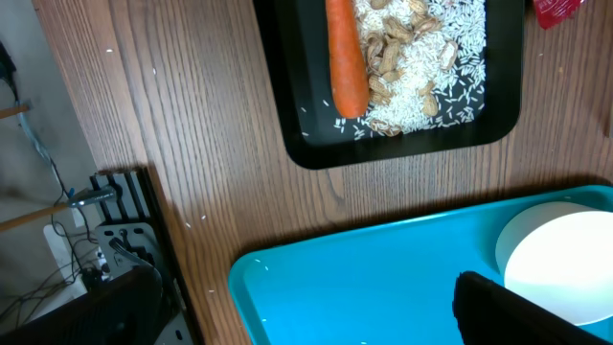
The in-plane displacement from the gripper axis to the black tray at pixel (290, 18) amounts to 0.6 inches to the left and 2.9 inches up.
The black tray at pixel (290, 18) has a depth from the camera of 10.4 inches.
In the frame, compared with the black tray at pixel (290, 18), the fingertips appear lower.
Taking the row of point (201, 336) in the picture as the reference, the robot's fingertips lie above it.
